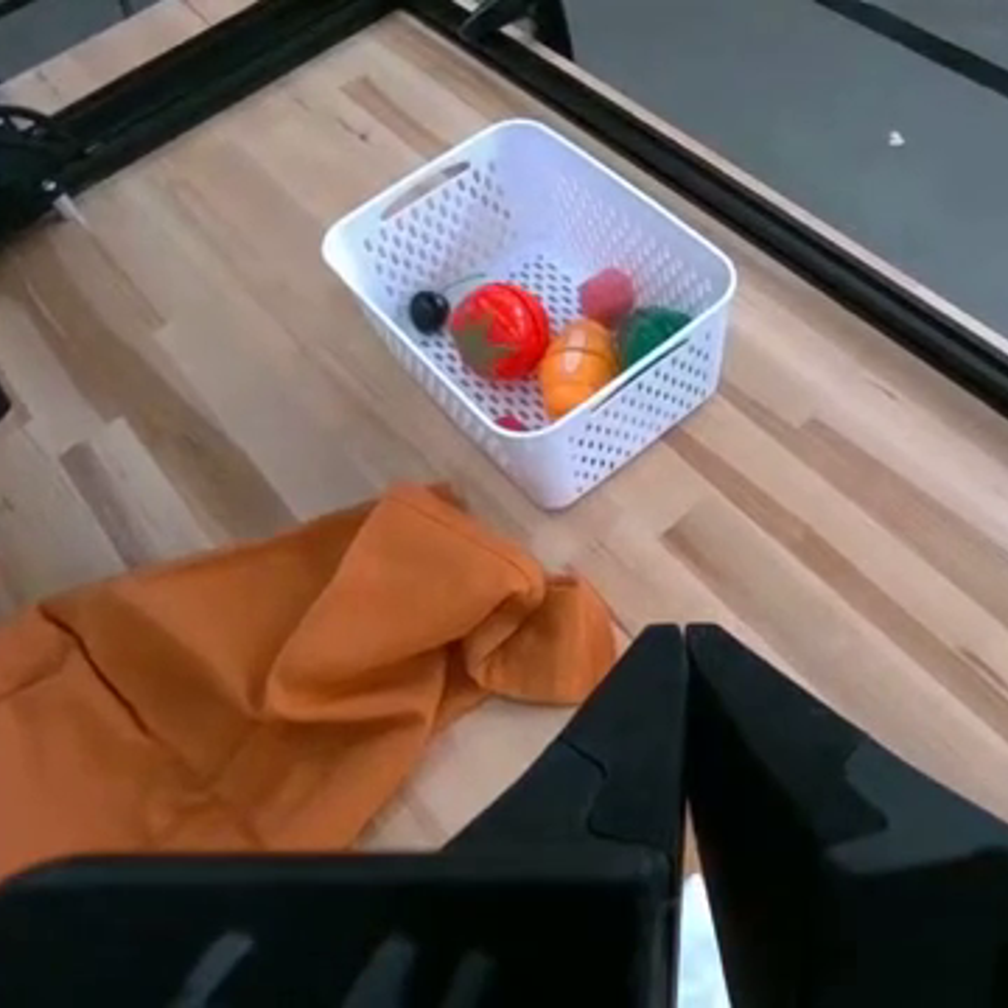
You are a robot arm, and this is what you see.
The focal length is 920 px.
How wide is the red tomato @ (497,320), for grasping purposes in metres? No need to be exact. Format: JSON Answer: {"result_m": 0.05}
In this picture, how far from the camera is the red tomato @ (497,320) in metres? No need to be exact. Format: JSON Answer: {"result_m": 0.49}
